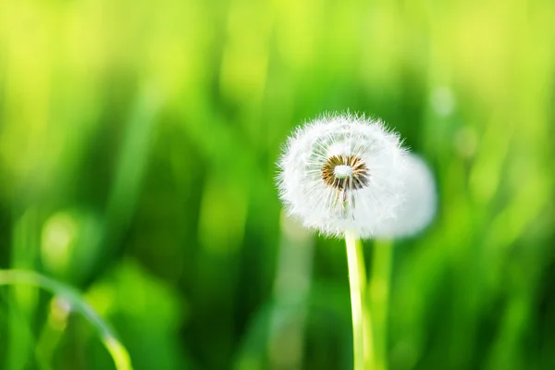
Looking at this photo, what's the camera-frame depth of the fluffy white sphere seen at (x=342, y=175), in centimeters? 32.9 centimeters
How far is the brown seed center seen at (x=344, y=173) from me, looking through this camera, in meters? 0.329 meters
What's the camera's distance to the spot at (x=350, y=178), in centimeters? 33.2 centimeters
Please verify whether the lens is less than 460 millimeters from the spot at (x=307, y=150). yes
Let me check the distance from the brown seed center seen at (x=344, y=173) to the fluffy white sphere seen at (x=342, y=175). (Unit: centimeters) 0.1 centimeters
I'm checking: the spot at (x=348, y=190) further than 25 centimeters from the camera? yes
